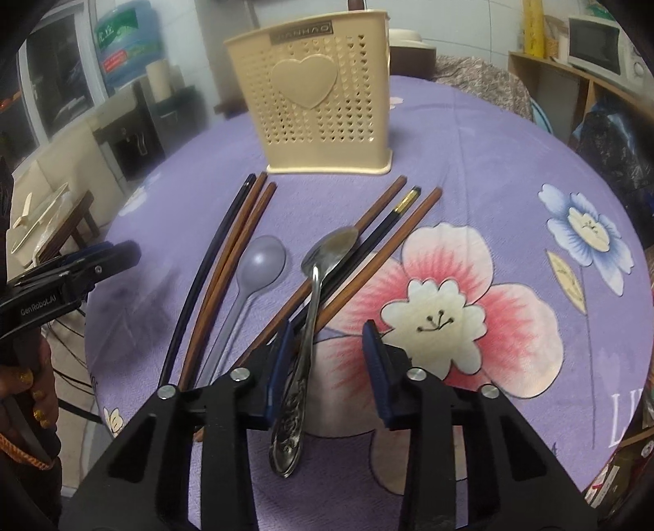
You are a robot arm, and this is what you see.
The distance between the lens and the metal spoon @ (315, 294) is 142 millimeters.
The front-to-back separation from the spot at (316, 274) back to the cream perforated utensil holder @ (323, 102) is 34 millimeters.
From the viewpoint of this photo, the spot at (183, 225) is 220 millimeters away.
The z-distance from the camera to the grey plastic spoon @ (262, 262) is 155 millimeters.
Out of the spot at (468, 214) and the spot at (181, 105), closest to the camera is the spot at (468, 214).
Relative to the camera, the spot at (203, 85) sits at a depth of 750 millimeters.
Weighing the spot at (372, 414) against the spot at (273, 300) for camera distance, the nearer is the spot at (372, 414).
